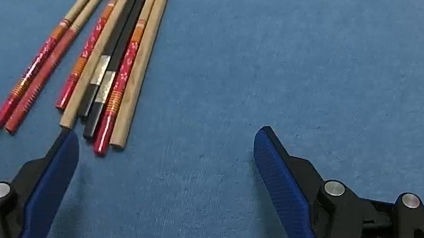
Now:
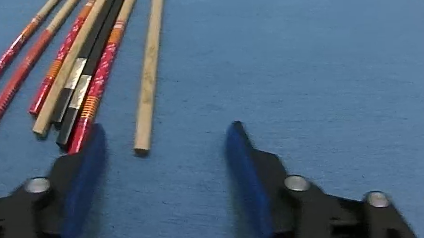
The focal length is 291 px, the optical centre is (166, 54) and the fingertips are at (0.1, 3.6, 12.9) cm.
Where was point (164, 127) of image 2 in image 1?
[185, 120]
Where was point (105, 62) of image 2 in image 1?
[129, 59]
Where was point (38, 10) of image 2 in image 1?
[67, 11]
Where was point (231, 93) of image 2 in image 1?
[250, 88]
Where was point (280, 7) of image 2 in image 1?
[296, 6]
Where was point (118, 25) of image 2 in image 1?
[140, 24]
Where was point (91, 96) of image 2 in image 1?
[116, 91]
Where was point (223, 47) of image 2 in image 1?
[242, 44]
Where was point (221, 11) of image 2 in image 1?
[239, 10]
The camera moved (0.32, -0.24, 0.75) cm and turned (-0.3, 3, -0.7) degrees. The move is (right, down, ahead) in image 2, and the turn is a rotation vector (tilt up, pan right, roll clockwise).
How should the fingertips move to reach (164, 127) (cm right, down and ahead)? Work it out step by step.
In image 1: (185, 120)
Lens distortion: small
With the camera's turn undone = (185, 120) rotated by (0.3, -3, 0.7) degrees = (169, 118)
Shift in y = 118 - 127 = -9 px, too small to triangulate
Estimated depth ≈ 13.1 cm
Right of the camera = (x - centre x) · depth / focal length = (164 - 166) · 13.1 / 291 = -0.1 cm
Down from the camera = (y - centre y) · depth / focal length = (127 - 54) · 13.1 / 291 = 3.3 cm
Offset = (right, down, depth) - fingertips = (-0.1, 3.3, 13.1) - (0.1, 3.6, 12.9) = (-0.2, -0.3, 0.2) cm
Would closing now pinch that exact spot? yes
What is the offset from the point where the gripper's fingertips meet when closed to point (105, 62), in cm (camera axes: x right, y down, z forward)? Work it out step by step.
In image 1: (129, 59)
Lens distortion: small
With the camera's turn undone = (129, 59) rotated by (0.3, -3, 0.7) degrees = (113, 57)
Shift in x = 113 - 105 = 8 px, too small to triangulate
Estimated depth ≈ 15.4 cm
Right of the camera = (x - centre x) · depth / focal length = (105 - 166) · 15.4 / 291 = -3.2 cm
Down from the camera = (y - centre y) · depth / focal length = (62 - 54) · 15.4 / 291 = 0.4 cm
Offset = (right, down, depth) - fingertips = (-3.2, 0.4, 15.4) - (0.1, 3.6, 12.9) = (-3.3, -3.2, 2.5) cm
Would closing now pinch that exact spot? no
